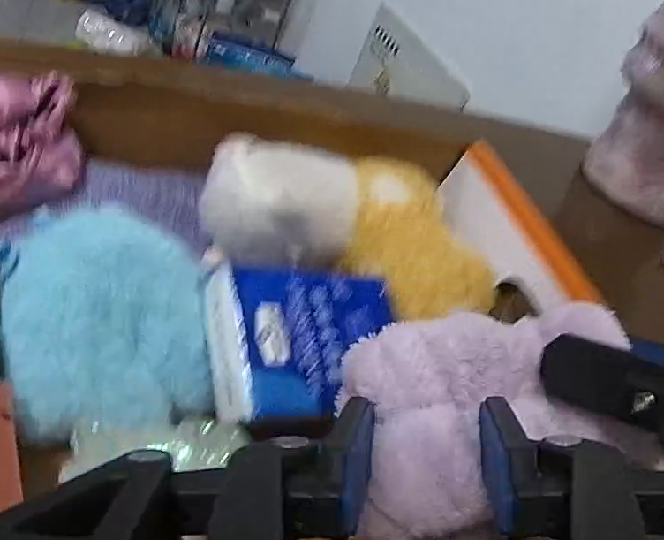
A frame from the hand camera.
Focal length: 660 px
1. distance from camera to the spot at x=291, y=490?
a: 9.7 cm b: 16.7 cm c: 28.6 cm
a
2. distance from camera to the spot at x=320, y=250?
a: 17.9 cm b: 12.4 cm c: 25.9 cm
c
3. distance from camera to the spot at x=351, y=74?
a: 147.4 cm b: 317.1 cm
a
